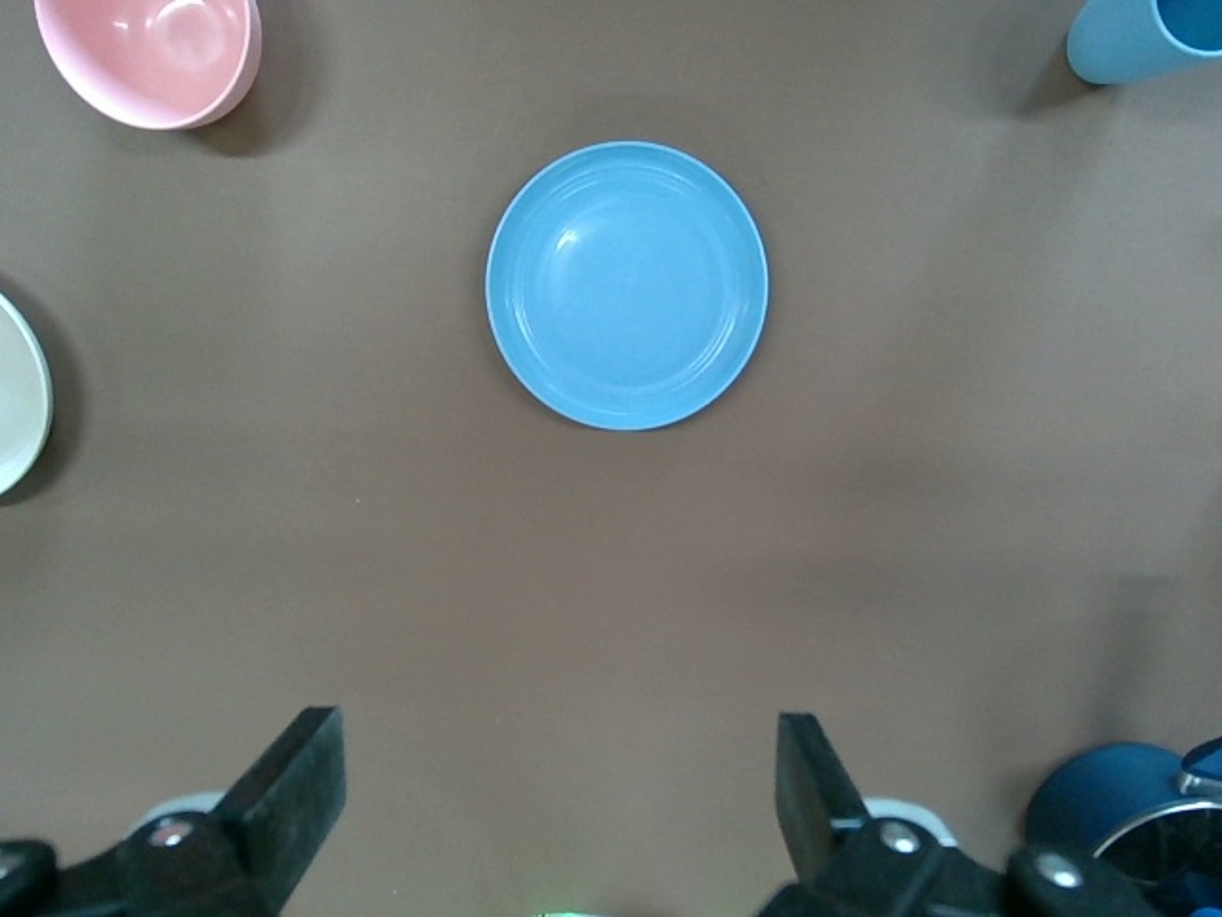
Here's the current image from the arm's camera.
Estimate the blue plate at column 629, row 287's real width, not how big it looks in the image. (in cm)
20.1 cm.

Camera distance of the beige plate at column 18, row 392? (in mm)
559 mm.

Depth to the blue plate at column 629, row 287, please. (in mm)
538 mm.

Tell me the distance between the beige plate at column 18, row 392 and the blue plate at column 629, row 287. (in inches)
18.6 in.

